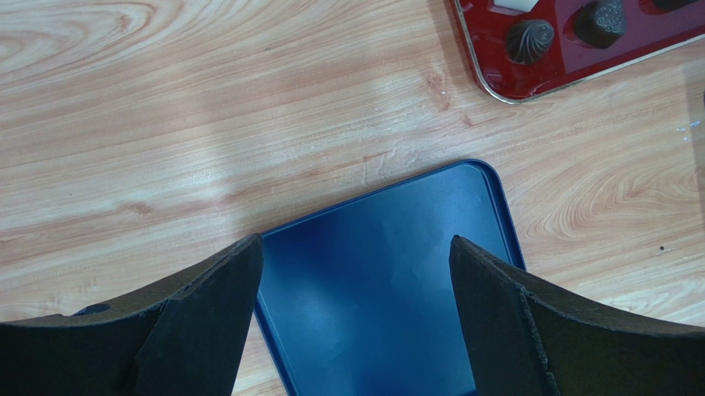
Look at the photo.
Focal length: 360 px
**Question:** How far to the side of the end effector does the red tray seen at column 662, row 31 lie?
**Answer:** Right: 8.8in.

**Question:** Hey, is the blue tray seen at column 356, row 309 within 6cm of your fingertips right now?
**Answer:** Nope.

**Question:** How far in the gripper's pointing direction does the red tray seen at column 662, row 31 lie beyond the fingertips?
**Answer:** Approximately 7.3in.

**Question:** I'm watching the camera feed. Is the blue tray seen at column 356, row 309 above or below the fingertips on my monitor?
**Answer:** Below.

